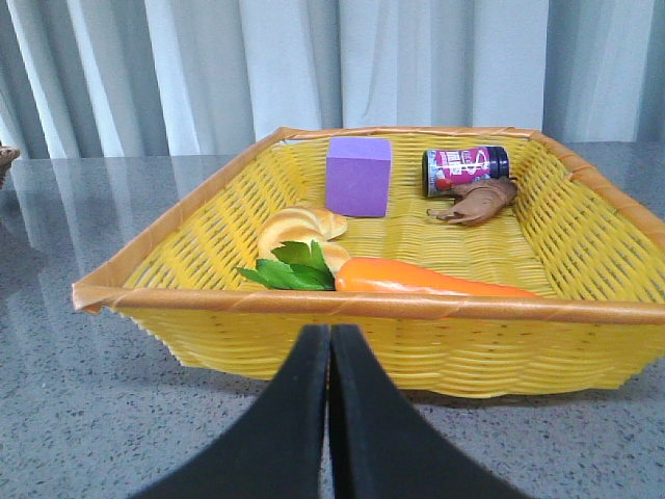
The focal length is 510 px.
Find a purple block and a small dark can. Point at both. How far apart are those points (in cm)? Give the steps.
Purple block: at (358, 177), depth ~ 46.5 cm
Small dark can: at (466, 166), depth ~ 49.6 cm
Offset in the image plane ~ 10.6 cm
Depth offset = 49.6 - 46.5 = 3.1 cm
Distance = sqrt(offset in the image plane**2 + depth offset**2) = sqrt(10.6**2 + 3.1**2) = 11.0 cm
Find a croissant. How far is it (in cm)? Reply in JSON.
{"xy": [301, 230], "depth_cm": 36.7}
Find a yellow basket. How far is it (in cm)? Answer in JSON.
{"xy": [436, 351], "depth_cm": 23.3}
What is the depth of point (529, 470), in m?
0.229
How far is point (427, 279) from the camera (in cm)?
29.9
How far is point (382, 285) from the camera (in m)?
0.290
